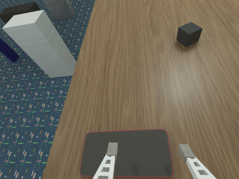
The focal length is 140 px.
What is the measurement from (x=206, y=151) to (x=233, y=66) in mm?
208

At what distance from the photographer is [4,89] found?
186.6 cm

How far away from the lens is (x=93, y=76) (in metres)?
0.368

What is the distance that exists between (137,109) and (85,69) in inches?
7.72

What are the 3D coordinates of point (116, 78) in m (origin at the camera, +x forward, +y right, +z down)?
(0.348, -0.009, -0.029)

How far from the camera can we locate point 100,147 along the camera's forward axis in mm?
251

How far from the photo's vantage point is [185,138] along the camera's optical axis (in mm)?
238

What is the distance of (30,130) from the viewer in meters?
1.422

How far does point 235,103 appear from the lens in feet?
0.830

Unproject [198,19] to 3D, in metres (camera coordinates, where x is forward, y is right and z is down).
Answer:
(0.417, 0.246, -0.219)

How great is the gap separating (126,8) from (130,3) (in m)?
0.037

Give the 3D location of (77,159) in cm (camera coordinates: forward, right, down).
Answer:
(25.5, -7.8, 13.1)

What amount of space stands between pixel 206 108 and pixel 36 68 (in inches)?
87.52

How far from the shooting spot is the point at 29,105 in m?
1.613

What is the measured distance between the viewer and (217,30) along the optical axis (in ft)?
1.227

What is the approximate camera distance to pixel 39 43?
1354mm
